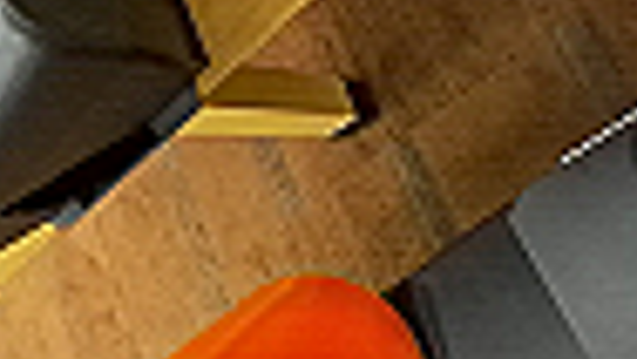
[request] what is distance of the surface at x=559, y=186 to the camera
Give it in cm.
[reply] 55.9 cm.
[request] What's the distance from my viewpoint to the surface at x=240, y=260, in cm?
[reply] 135.5 cm.
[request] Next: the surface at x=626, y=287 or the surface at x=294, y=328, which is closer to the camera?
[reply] The surface at x=294, y=328.
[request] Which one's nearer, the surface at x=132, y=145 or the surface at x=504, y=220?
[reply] The surface at x=132, y=145.
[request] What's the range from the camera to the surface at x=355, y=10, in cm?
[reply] 107.2 cm.
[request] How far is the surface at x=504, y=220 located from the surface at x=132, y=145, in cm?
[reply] 46.6 cm.
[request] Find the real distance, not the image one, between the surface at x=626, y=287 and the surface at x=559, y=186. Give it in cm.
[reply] 10.7 cm.
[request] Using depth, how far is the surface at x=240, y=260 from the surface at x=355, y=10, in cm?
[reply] 59.9 cm.
